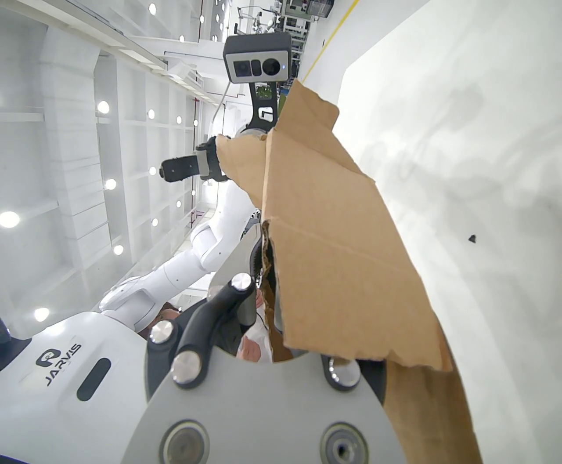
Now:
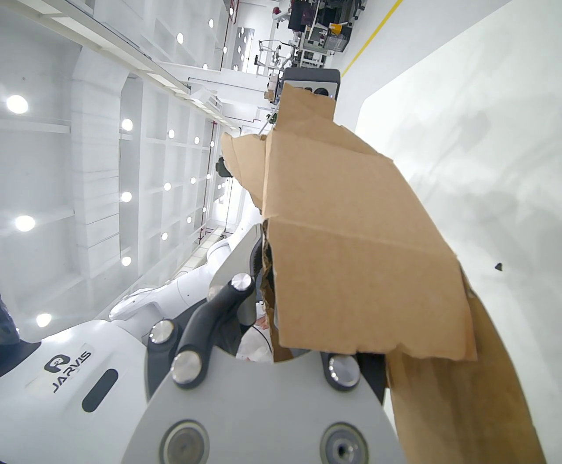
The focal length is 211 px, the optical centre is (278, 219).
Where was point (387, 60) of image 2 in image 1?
[374, 25]
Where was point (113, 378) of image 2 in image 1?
[106, 367]
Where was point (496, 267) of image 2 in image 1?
[470, 238]
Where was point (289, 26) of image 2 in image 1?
out of view
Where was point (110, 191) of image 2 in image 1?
[93, 180]
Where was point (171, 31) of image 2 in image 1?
[142, 2]
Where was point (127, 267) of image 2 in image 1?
[120, 256]
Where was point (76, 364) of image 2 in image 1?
[67, 356]
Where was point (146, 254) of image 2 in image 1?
[138, 241]
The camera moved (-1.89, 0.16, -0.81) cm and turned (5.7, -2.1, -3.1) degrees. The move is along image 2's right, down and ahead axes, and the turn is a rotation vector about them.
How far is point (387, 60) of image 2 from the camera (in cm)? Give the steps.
Match in image 1: (374, 25)
Lens distortion: too large to triangulate
Depth by eye ≈ 168.1 cm
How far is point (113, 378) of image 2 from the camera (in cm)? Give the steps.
Match in image 1: (106, 367)
Lens distortion: too large to triangulate
Depth by eye ≈ 30.9 cm
